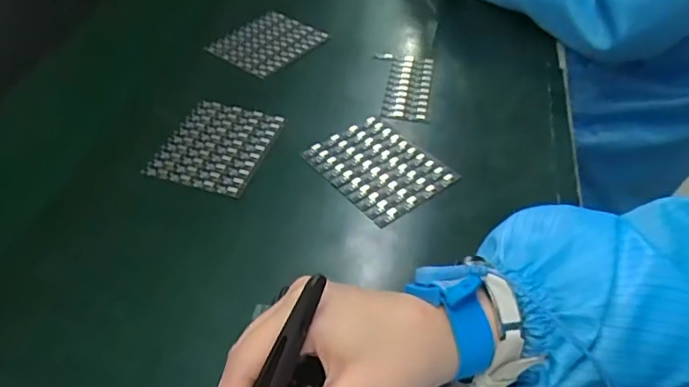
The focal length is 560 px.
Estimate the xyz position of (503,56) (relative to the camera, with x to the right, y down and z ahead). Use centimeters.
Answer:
(16.0, -13.9, 56.3)

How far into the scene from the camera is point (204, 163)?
433mm

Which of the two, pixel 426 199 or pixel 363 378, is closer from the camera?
pixel 363 378

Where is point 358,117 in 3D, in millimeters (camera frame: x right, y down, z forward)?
(12, -65, 477)

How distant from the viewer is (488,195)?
1.377 ft

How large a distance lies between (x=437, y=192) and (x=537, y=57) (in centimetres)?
23.3

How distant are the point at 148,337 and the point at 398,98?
0.29m

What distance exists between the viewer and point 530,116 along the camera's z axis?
49.9 cm

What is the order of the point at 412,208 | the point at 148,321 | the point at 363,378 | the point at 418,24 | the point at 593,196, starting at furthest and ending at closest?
1. the point at 593,196
2. the point at 418,24
3. the point at 412,208
4. the point at 148,321
5. the point at 363,378

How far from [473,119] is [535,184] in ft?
0.33

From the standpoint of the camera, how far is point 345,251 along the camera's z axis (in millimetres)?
380

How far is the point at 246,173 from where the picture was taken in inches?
16.79

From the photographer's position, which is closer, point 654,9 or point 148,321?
point 148,321

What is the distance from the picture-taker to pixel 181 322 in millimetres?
339

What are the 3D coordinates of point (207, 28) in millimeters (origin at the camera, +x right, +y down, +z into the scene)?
(-137, -165, 557)

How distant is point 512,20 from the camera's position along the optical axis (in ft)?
1.99

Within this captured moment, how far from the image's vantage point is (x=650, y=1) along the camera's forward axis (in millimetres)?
495

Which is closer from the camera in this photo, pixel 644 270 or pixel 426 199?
pixel 644 270

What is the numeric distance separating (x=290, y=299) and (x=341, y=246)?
14.9cm

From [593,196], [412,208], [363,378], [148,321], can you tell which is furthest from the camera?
[593,196]

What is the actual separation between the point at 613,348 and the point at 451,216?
0.16 meters

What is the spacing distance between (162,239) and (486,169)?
25.0 cm

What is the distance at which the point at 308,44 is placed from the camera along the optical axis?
55.5cm
